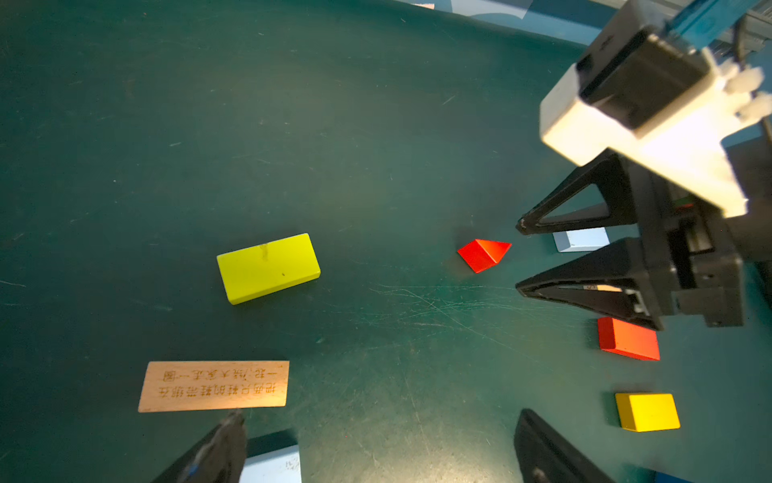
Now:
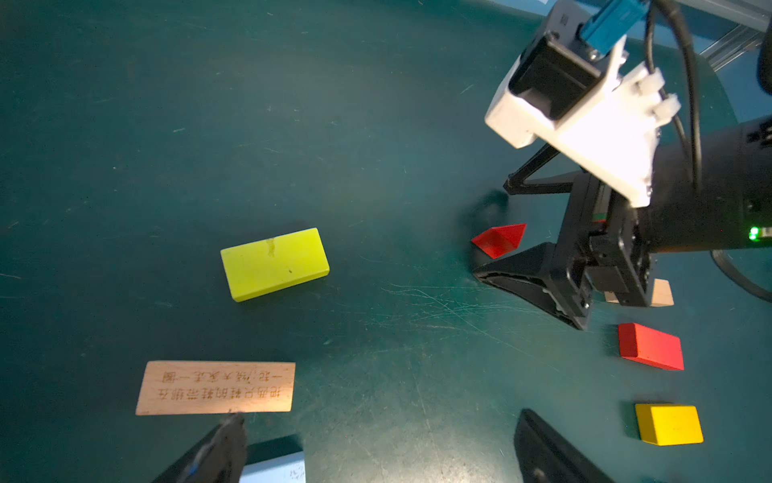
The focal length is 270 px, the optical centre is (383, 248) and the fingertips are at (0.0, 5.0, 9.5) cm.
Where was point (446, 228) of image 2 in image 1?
[431, 231]
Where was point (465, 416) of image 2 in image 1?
[453, 408]
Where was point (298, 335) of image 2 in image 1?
[291, 335]
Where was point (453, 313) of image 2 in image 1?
[439, 311]
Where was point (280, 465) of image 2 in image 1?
[276, 457]
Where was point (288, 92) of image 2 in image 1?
[279, 106]
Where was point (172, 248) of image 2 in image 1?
[170, 255]
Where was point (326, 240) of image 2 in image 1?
[317, 245]
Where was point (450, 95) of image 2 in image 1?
[434, 107]
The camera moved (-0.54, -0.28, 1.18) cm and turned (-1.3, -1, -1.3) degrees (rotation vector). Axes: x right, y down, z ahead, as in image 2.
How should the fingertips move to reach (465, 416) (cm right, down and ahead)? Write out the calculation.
In image 1: (453, 408)
Lens distortion: small
Corrected for the turn = (453, 408) rotated by (1.3, 1, 1.3) degrees = (454, 402)
Shift in y = 402 − 416 = -14 px
Pixels from centre = 402 − 248 = 154 px
Depth = (focal length × move down − pixels from centre × move ahead) ÷ shift = (270 × (-0.28) − 154 × 1.18) ÷ (-14) = (-75.6 − 181.72) ÷ (-14) = -257.32 ÷ (-14) = 18.4 cm
Right of the camera ≈ 5.6 cm
Down from the camera ≈ 10.7 cm
From the fingertips = (right, down, depth) − fingertips = (5.6, 10.7, 18.4) − (0.0, 5.0, 9.5) = (5.6, 5.7, 8.9) cm
Between the fingers? no
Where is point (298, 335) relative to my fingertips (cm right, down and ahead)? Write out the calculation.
In image 1: (291, 335)
Lens distortion: small
Corrected for the turn = (291, 335) rotated by (1.3, 1, 1.3) degrees = (295, 326)
Shift in y = 326 − 335 = -9 px, too small to triangulate
Depth ≈ 17.1 cm
Right of the camera ≈ -5.4 cm
Down from the camera ≈ 5.2 cm
From the fingertips = (right, down, depth) − fingertips = (-5.4, 5.2, 17.1) − (0.0, 5.0, 9.5) = (-5.4, 0.2, 7.6) cm
Between the fingers? no
